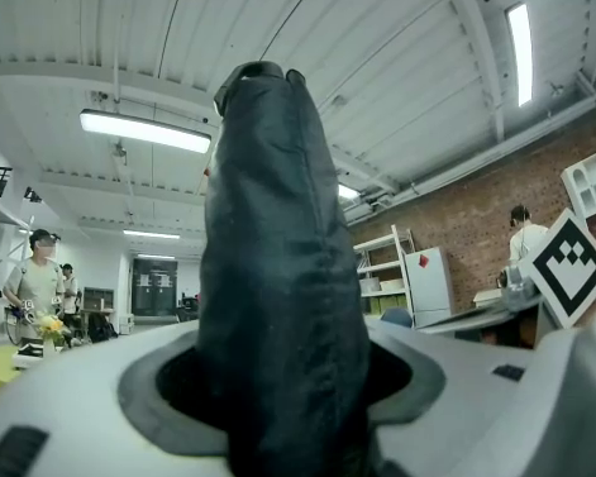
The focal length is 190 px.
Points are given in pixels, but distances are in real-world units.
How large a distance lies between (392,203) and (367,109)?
6.340 feet

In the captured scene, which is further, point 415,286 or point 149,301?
point 149,301

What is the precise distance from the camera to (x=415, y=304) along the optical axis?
2502 mm

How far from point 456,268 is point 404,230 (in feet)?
3.57

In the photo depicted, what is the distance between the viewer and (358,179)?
295.0cm

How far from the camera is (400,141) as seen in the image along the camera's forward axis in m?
2.16

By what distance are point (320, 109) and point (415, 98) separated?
1013 mm

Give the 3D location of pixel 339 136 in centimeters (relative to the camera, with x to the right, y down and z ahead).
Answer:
(50.2, -118.8, 203.5)

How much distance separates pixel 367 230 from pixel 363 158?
1714 mm

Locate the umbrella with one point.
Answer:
(282, 284)

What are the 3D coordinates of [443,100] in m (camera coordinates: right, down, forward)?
(1.611, -1.456, 1.511)

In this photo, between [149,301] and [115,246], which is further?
[149,301]

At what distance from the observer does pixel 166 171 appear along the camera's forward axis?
6.943 ft

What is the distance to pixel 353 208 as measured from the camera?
344.5 centimetres

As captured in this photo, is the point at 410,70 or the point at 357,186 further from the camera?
the point at 357,186

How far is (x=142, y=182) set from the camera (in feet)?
7.17

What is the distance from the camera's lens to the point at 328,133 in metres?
1.98

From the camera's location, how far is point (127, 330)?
354.4cm
